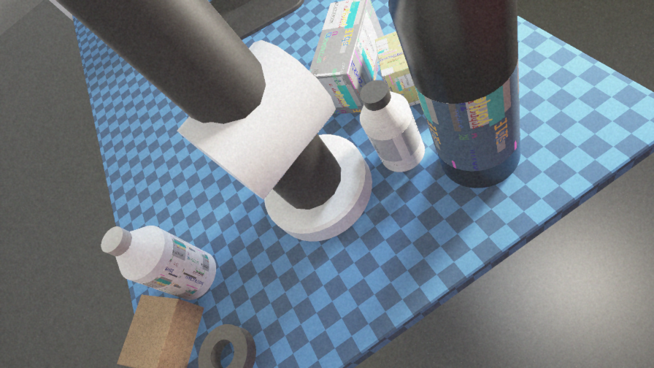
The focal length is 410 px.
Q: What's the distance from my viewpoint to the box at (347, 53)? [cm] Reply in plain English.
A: The distance from the camera to the box at (347, 53) is 52.4 cm.
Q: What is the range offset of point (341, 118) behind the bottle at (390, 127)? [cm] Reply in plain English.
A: The difference in camera distance, point (341, 118) minus the bottle at (390, 127), is 15.3 cm.
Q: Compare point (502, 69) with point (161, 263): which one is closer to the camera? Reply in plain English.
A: Between point (502, 69) and point (161, 263), the one closer to the camera is point (502, 69).
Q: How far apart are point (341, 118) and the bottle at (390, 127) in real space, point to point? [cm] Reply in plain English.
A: In the real scene, point (341, 118) and the bottle at (390, 127) are separated by 16.3 cm, point to point.
